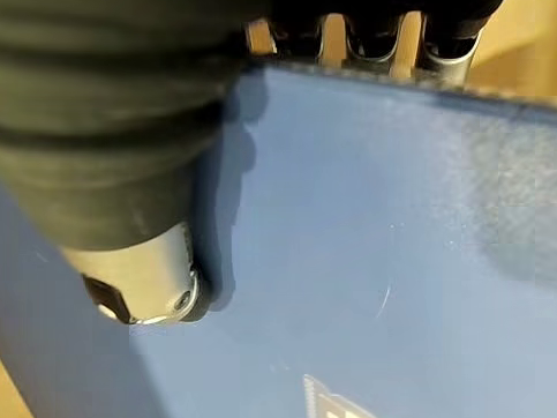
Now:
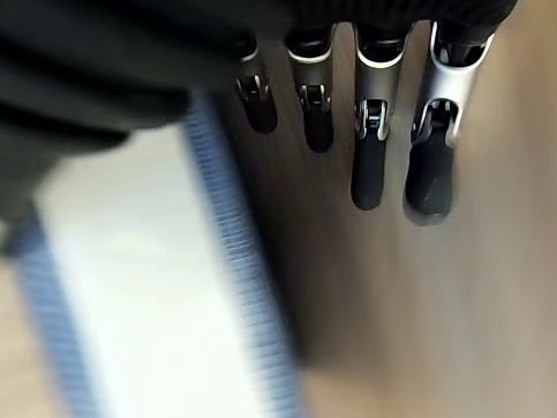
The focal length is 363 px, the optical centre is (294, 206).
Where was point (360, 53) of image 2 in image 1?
on the gripper
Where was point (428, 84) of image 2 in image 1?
on the gripper
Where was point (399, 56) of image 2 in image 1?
on the gripper
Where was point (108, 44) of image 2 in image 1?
on the gripper
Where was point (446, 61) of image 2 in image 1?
on the gripper
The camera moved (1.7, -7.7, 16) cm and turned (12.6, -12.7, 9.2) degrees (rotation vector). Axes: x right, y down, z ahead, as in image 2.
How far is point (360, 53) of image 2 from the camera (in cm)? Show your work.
Match in image 1: it moves with the camera, so can't triangulate
Depth by eye ≈ 10.5 cm
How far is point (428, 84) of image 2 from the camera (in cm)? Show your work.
Match in image 1: it moves with the camera, so can't triangulate
Depth by eye ≈ 9.8 cm
